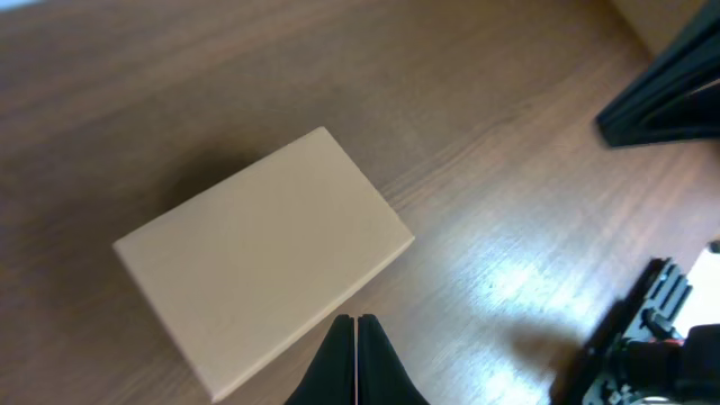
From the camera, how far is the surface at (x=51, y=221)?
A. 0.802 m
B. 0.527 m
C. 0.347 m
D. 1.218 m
C. 0.347 m
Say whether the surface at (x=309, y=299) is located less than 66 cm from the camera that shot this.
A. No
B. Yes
B. Yes
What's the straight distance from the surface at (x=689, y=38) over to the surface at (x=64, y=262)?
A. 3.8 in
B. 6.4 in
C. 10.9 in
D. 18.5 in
D. 18.5 in
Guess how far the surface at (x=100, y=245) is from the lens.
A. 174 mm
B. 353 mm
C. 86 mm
B. 353 mm
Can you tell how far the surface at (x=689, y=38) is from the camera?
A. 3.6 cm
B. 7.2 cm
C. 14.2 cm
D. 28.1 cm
C. 14.2 cm
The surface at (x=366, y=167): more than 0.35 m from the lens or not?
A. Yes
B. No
A. Yes
